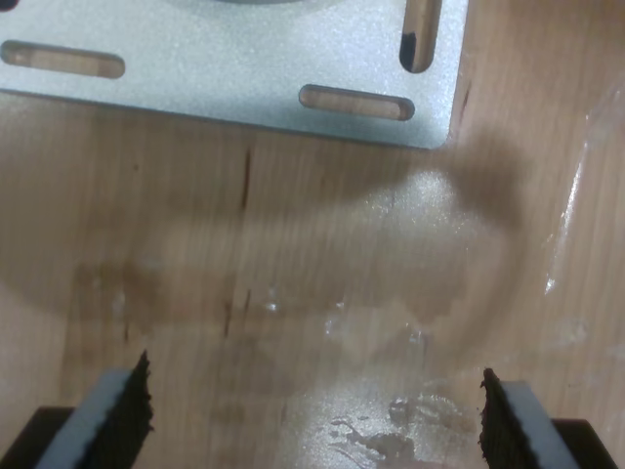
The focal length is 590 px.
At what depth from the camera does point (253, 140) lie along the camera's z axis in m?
0.173

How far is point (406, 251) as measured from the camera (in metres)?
0.182

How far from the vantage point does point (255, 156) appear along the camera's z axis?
174 millimetres

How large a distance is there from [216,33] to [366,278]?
0.083 metres

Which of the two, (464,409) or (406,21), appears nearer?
(406,21)

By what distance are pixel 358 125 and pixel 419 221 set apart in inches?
1.37

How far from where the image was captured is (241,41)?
0.164 m

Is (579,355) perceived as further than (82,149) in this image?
Yes

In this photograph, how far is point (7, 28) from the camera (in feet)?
0.522

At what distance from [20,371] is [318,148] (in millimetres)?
111

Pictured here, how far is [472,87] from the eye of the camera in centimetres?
17.5

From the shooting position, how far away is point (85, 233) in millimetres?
174

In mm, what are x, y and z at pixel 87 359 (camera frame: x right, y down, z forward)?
(-70, 38, 180)

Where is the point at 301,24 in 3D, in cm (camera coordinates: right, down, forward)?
(-0.5, -5.7, 16.4)

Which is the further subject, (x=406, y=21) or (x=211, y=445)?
(x=211, y=445)

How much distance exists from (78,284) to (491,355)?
0.420 ft

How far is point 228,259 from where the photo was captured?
0.585ft

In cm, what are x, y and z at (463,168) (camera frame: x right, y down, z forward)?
(4.3, -1.9, 17.8)

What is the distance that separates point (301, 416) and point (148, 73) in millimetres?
112

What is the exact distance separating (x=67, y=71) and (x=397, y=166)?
0.096 meters

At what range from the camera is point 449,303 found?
185 mm
